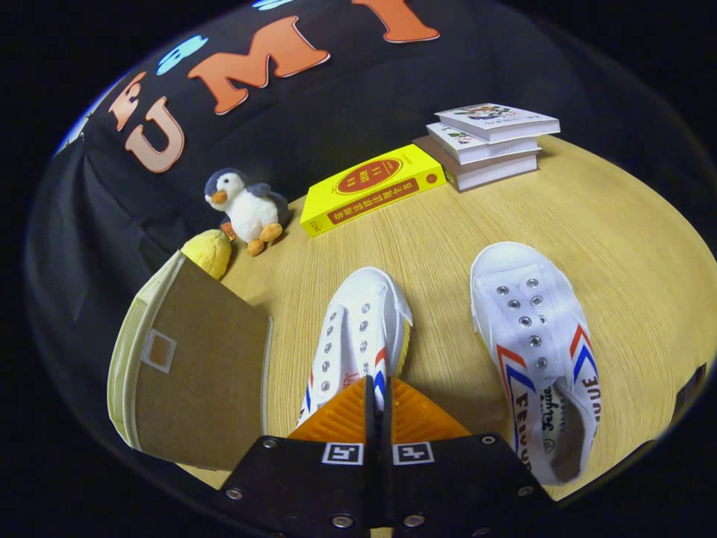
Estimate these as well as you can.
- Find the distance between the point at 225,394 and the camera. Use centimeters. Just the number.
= 20.1
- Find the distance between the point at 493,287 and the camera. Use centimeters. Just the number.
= 17.3
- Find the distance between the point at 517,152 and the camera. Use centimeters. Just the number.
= 30.3
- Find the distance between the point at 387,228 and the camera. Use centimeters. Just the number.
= 37.3
